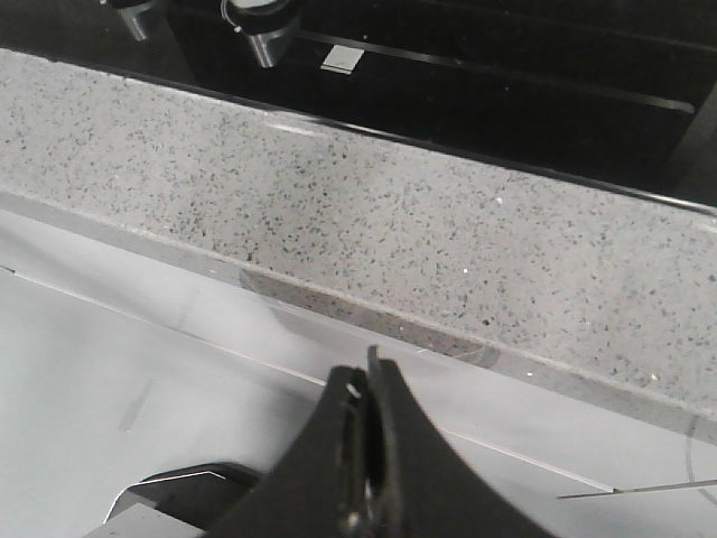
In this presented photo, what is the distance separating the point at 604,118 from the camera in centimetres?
26.2

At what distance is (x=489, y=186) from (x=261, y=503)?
8.50 inches

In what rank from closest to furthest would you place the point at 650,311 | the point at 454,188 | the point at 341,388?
the point at 341,388, the point at 650,311, the point at 454,188

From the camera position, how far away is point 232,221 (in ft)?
0.883

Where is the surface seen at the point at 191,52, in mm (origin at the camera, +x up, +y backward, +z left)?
(116, -316, 93)

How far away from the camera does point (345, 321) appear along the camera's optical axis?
0.264 meters

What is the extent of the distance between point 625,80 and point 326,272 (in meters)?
0.172

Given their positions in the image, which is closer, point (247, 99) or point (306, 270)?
point (306, 270)

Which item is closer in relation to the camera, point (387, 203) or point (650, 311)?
point (650, 311)

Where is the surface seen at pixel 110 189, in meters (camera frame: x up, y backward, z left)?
(0.034, -0.285, 0.126)

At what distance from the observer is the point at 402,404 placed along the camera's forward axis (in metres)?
0.094

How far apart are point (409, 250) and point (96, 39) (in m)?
0.233

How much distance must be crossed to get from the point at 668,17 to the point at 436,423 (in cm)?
32.7

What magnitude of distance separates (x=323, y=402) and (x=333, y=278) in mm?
155

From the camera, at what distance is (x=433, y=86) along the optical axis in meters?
0.282

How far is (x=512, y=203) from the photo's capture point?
25.5cm

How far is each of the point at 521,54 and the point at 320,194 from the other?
0.125 m

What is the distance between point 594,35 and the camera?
0.282 m

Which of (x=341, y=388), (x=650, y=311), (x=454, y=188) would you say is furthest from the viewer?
(x=454, y=188)

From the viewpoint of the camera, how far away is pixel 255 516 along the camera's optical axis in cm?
6.6

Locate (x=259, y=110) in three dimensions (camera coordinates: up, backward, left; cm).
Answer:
(7.8, -29.5, 5.1)

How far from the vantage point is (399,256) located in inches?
9.89
